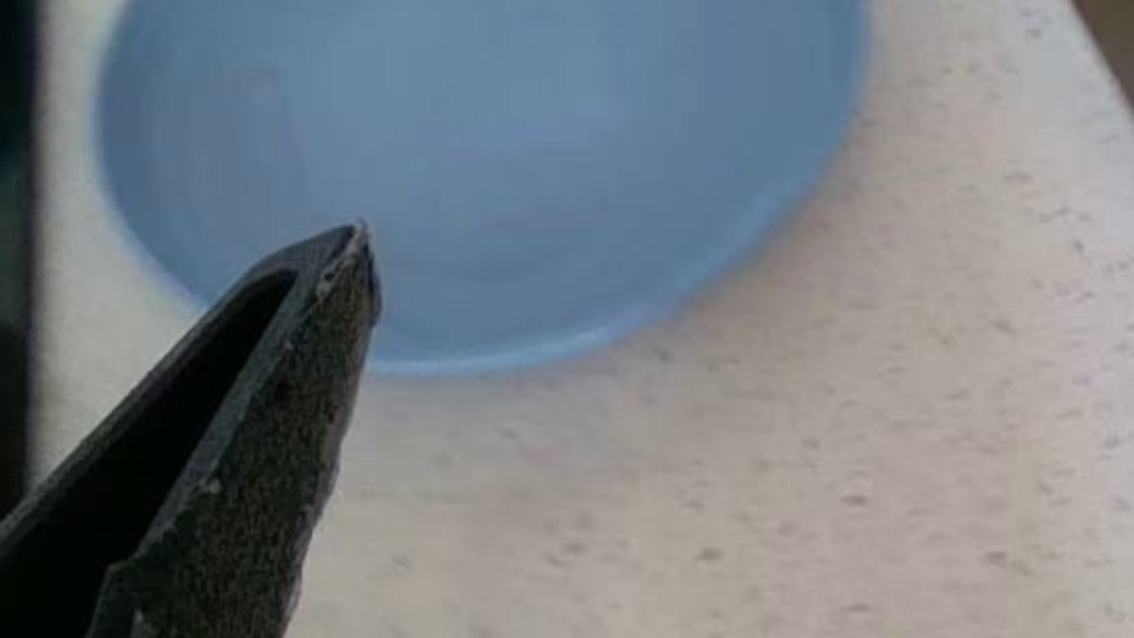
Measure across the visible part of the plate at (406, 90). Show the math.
Real span ≈ 19.6 cm
Endpoints: (95, 139), (870, 17)
Apparent span = sqrt((870 - 95)^2 + (139 - 17)^2) = 785 px
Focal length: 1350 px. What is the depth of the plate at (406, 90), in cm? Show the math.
Distance = focal length * real span / apparent span = 1350 * 19.6 / 785 = 33.7 cm
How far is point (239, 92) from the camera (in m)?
0.361
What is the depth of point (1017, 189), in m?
0.342
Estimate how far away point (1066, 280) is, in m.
0.327
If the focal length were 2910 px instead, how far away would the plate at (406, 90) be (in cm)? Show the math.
Distance = focal length * real span / apparent span = 2910 * 19.6 / 785 = 72.7 cm
